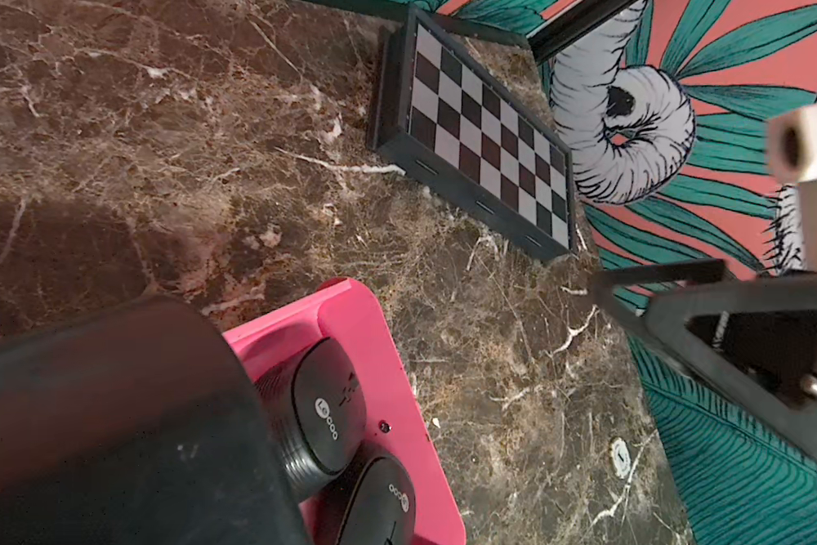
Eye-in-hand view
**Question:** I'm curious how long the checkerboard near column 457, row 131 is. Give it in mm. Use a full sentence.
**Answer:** The overall length of the checkerboard near column 457, row 131 works out to 251 millimeters.

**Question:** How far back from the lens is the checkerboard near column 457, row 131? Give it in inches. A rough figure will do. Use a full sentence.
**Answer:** Seen from the camera, the checkerboard near column 457, row 131 lies at a depth of 18 inches.

